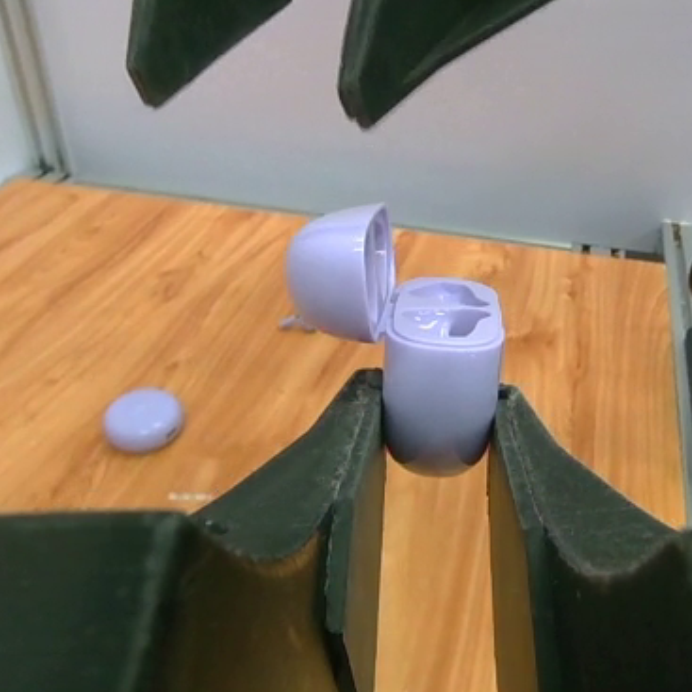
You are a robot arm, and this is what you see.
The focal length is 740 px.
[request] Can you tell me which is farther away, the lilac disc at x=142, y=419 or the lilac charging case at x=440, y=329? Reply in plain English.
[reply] The lilac disc.
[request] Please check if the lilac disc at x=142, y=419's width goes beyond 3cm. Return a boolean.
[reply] True
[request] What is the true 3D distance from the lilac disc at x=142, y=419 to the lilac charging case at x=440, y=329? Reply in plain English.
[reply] Best guess: 40.1cm.
